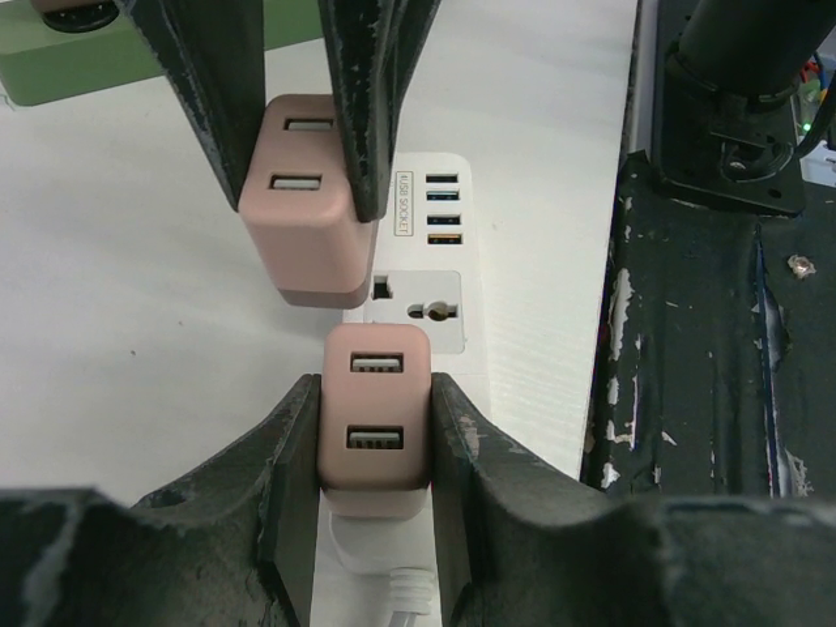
[request] In which direction and by how much should the end effector translate sideways to align with the pink USB plug at column 312, row 241? Answer in mm. Number only. Positive means right.
[reply] -15
[request] What is the forward (approach-axis) distance from the jaw tips to the white power strip at column 423, row 290? Answer in mm. Number only.
[reply] 54
[request] From the wrist camera, does the white power strip at column 423, row 290 show up left or right of the gripper?
[reply] right
[request] What distance along the pointing axis separates the jaws from the pink USB plug at column 312, row 241? Answer in mm. Number only.
[reply] 16
